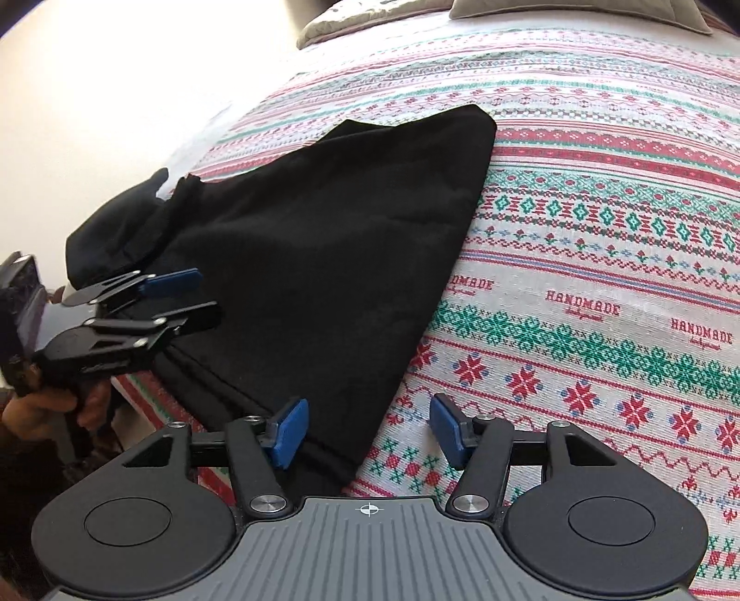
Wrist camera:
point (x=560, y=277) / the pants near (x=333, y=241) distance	148 mm.
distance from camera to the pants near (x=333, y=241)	232 mm.
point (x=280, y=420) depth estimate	107 mm.
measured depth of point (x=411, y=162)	246 mm.
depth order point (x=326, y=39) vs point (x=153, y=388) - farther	Point (x=326, y=39).
